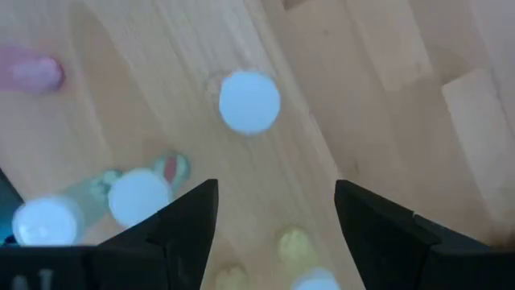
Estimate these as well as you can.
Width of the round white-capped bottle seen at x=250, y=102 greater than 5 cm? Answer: nope
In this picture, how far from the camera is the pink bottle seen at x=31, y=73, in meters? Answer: about 0.140 m
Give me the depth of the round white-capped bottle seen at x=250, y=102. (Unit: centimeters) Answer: about 10.9 cm
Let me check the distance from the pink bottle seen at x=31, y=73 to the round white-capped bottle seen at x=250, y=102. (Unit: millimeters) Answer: about 125 mm
